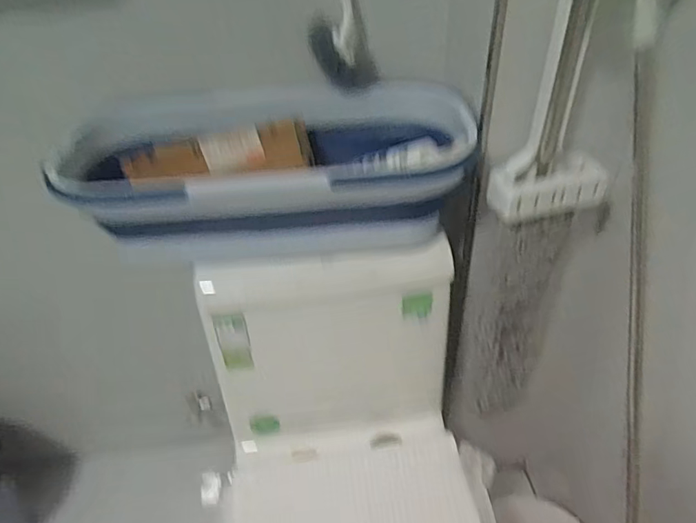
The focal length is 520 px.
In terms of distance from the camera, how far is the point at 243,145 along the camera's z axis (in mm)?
662

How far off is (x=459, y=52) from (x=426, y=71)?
0.05 metres

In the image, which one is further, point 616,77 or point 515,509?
point 515,509

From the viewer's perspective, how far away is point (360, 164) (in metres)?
0.70

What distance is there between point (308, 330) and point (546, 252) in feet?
1.19

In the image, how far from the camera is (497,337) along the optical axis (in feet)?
2.73

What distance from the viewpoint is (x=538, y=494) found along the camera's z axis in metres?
1.08

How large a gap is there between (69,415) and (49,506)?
0.754 feet

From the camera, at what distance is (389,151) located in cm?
69.4

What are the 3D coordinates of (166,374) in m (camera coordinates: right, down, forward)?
(-0.592, 0.367, 1.699)

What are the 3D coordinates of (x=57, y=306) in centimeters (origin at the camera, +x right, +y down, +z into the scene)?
(-76.6, 11.9, 137.4)

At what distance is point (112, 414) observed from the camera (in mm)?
1532

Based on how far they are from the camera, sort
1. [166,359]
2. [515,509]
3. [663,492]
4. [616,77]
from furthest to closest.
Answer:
[166,359] > [515,509] > [663,492] > [616,77]

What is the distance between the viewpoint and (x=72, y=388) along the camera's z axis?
1428mm

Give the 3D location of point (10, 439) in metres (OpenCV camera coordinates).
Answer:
(-0.819, 0.433, 1.266)

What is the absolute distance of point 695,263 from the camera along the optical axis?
63.8 cm

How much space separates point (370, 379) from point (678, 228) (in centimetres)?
48.9

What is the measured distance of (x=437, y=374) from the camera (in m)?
0.86

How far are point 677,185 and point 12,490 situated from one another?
1.43m

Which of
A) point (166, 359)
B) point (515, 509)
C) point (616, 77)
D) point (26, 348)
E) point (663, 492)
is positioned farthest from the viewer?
point (166, 359)

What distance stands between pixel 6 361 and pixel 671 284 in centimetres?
139.1

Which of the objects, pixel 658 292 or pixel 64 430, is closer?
pixel 658 292

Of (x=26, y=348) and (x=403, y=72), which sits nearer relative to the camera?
(x=403, y=72)
